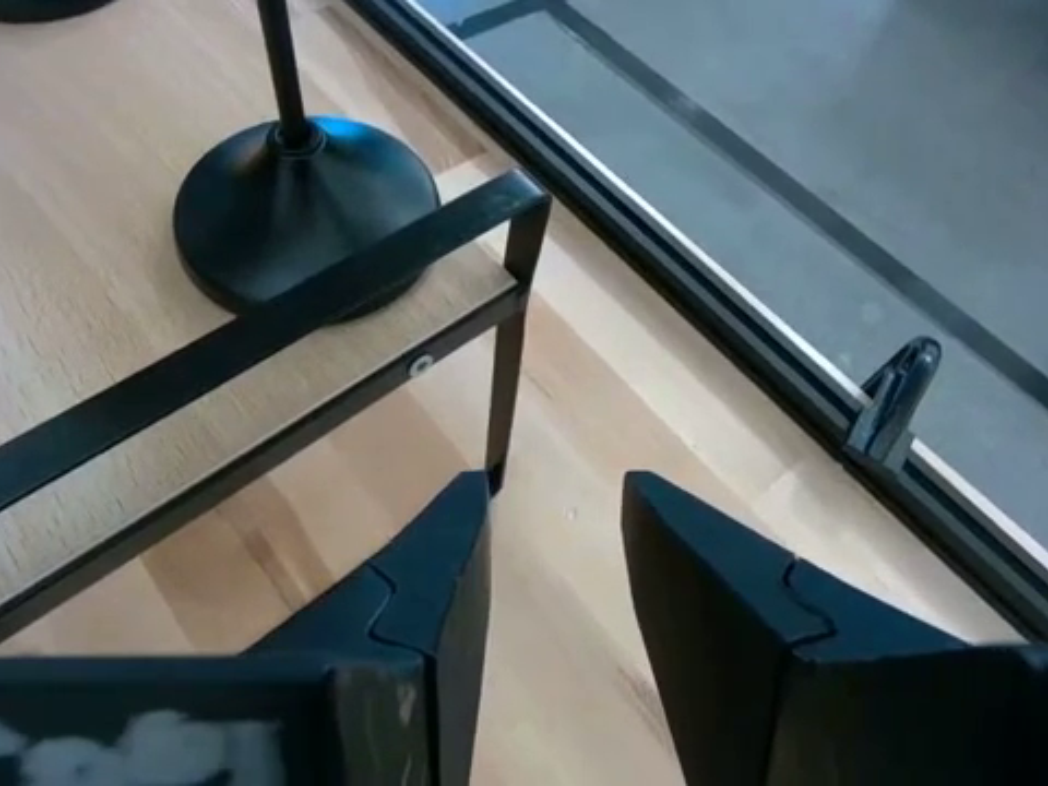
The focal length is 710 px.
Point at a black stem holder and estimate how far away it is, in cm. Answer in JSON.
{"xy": [300, 193], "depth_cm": 17.1}
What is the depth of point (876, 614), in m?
0.06
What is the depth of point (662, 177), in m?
1.63
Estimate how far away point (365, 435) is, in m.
0.32
